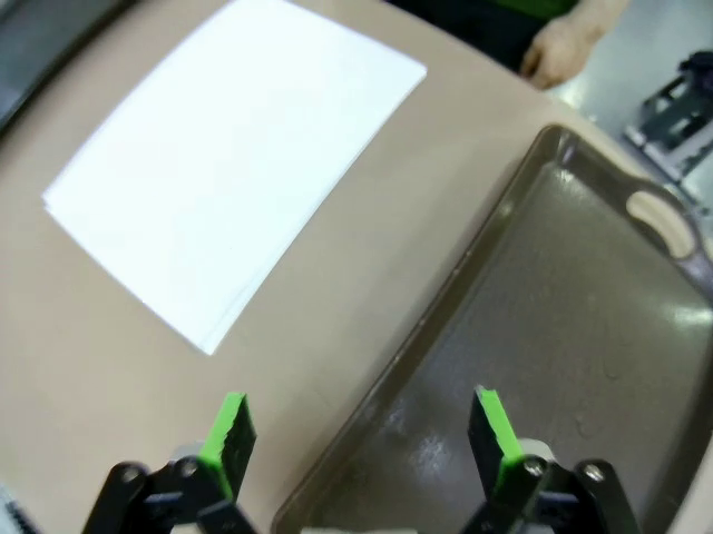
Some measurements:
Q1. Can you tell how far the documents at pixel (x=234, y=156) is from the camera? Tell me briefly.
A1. 294 mm, roughly.

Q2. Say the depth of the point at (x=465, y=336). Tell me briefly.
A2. It's roughly 267 mm from the lens.

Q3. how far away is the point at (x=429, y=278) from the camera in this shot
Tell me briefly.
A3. I'd estimate 280 mm.

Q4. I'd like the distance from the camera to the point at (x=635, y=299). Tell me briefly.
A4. 280 mm, roughly.

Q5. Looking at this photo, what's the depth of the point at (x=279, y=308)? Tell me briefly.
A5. Estimated at 270 mm.

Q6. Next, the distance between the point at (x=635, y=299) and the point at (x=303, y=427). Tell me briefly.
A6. That's roughly 281 mm.

